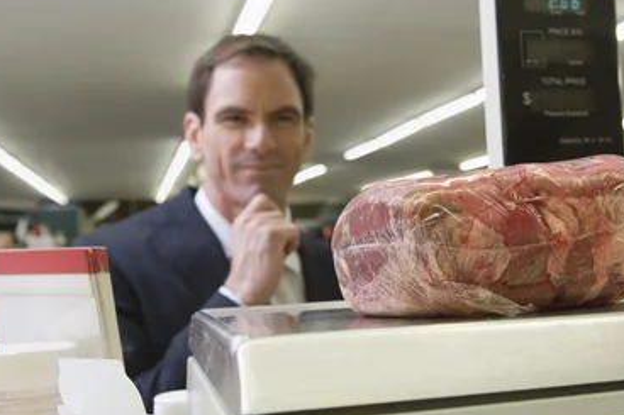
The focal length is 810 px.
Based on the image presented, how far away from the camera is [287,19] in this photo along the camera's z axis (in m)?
5.10

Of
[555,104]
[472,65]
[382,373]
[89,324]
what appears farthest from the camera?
[472,65]

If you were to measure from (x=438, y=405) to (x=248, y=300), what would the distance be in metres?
0.68

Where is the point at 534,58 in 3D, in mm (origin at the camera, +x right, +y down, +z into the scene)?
(233, -156, 841)

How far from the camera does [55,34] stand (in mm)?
5420

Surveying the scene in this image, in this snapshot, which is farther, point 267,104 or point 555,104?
point 267,104

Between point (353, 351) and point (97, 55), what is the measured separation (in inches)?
230

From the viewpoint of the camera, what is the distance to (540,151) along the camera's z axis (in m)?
0.84

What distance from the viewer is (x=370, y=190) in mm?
537

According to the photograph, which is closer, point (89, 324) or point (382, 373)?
point (382, 373)

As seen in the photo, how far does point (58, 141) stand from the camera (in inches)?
371

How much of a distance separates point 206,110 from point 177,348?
0.57m

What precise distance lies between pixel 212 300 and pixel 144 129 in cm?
791

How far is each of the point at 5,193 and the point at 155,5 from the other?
10711 millimetres

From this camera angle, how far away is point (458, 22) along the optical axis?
5194 mm

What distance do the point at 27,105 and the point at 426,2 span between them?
424 cm

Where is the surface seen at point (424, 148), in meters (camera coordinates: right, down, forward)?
(1.39, -0.73, 9.94)

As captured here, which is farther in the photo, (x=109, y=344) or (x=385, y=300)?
(x=109, y=344)

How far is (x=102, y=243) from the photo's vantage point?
4.58ft

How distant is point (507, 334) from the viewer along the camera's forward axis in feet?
1.39

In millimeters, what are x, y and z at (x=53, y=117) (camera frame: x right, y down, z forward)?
(-2530, -882, 8120)

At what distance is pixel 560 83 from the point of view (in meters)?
0.85

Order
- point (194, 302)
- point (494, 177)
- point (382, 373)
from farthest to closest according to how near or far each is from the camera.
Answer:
point (194, 302) → point (494, 177) → point (382, 373)
